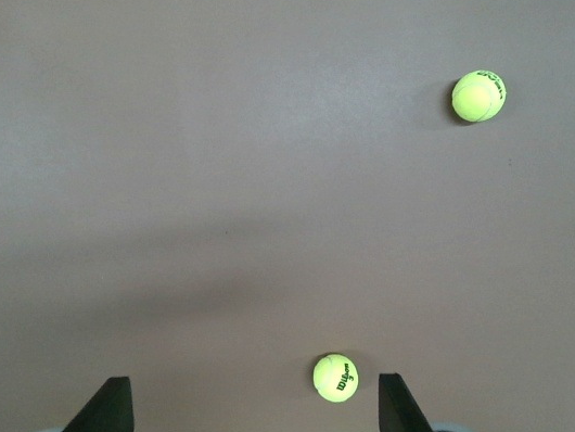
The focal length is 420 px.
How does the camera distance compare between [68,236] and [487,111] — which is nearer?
[487,111]

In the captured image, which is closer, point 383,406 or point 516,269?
point 383,406

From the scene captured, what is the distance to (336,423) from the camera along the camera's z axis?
686mm

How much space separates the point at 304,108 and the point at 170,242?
281mm

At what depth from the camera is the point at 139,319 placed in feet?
2.132

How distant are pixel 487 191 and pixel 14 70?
0.707m

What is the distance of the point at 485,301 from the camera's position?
25.94 inches

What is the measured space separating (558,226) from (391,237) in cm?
25.8

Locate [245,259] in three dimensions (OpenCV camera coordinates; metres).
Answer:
(-0.064, 0.067, 0.639)

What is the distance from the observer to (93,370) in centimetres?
66.1

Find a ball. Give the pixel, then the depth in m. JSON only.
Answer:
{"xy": [335, 379], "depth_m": 0.611}

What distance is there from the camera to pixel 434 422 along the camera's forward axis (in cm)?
69.1

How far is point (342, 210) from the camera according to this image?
0.631 m

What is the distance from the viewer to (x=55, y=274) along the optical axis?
63.5cm

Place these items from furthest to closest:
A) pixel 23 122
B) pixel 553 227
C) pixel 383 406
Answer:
pixel 553 227
pixel 23 122
pixel 383 406

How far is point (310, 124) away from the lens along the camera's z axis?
61.1 cm

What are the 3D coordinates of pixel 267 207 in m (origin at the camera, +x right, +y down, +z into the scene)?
(-0.030, -0.012, 0.628)

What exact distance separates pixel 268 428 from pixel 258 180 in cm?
41.0
